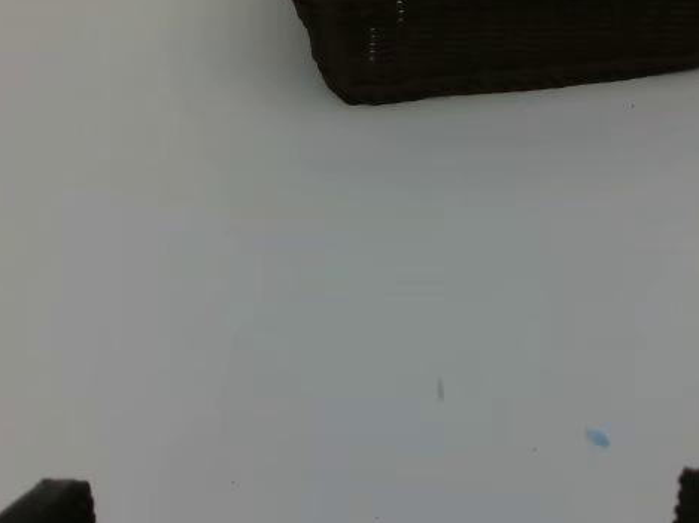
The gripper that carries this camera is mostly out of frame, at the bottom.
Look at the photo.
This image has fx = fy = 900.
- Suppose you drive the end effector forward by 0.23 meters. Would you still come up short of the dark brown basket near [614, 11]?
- Yes.
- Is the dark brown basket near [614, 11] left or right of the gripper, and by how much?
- 14 centimeters right.
